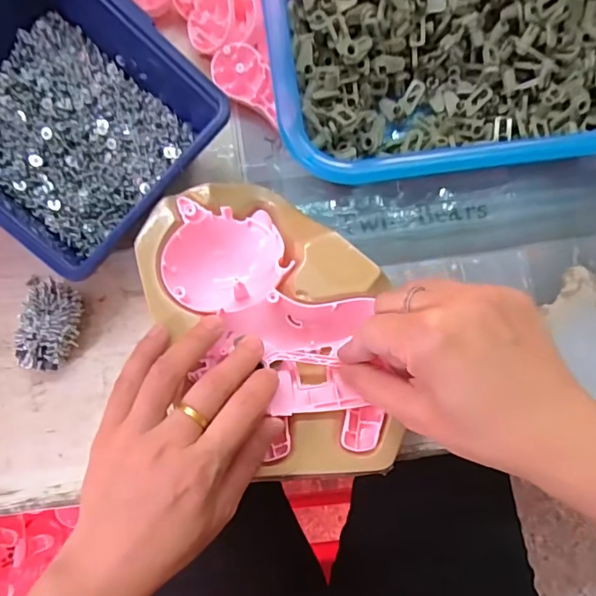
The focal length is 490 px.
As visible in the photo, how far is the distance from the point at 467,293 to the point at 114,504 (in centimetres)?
20.0

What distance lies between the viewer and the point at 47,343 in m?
0.301

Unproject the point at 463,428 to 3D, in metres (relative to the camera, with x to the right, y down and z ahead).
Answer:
(0.074, 0.060, 0.214)

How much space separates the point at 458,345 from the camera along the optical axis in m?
0.209

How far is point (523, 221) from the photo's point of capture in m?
0.357

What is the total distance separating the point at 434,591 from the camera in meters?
0.454

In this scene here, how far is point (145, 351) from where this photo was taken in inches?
10.28

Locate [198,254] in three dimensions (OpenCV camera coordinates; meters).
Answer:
(-0.062, -0.023, 0.306)

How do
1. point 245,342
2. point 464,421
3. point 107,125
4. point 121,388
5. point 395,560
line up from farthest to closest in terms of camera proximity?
point 395,560, point 107,125, point 245,342, point 121,388, point 464,421

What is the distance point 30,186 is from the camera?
1.064 ft

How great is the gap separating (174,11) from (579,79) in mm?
272

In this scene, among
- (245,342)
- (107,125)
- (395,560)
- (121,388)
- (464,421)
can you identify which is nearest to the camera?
(464,421)

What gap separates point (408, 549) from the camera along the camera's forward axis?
475 millimetres

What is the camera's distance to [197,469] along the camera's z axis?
0.224 metres

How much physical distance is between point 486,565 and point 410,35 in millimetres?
457

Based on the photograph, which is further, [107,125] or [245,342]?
[107,125]

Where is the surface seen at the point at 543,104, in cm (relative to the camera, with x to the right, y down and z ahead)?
(15.8, -11.9, 34.7)

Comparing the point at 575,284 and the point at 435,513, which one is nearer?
the point at 575,284

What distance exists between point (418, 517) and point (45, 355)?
15.37 inches

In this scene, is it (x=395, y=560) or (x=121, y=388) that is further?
(x=395, y=560)

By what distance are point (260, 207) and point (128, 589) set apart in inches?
9.24

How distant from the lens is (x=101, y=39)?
34.2cm

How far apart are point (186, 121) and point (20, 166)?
0.359 ft
